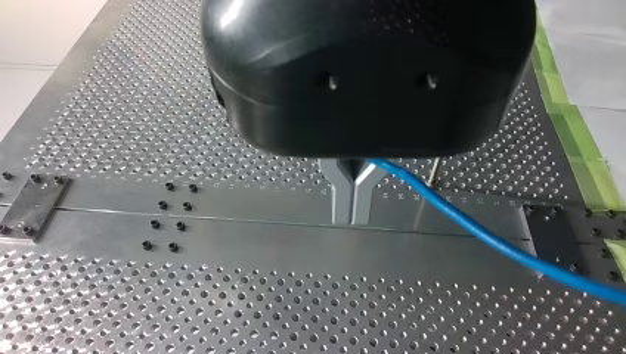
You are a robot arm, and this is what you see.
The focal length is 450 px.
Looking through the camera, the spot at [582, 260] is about 20.3 inches away.
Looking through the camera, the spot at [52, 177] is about 22.7 inches away.
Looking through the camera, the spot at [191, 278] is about 19.5 inches away.
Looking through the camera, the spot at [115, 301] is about 18.6 inches away.
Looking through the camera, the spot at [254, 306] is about 18.6 inches away.
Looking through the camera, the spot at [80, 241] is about 20.5 inches away.
